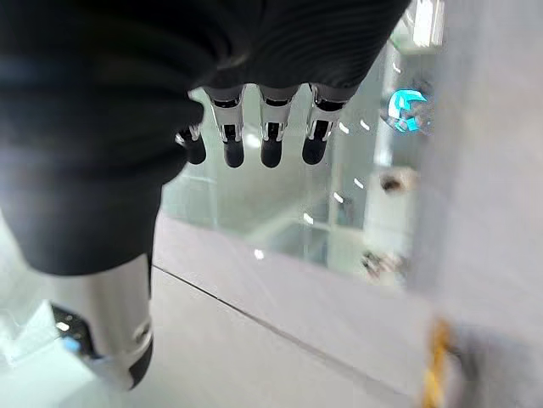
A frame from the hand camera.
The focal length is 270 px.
the point at <508, 174> distance from viewpoint:
337 millimetres
the point at <519, 291> distance from viewpoint:
359 millimetres
the point at <117, 267> to the point at <499, 229> dist:
461 millimetres
the point at <522, 247> camera depth:
346 millimetres
nearer of the point at <353, 353> and the point at <517, 132>:
the point at <517, 132>
lens-to-point at <117, 267> distance:
65 millimetres
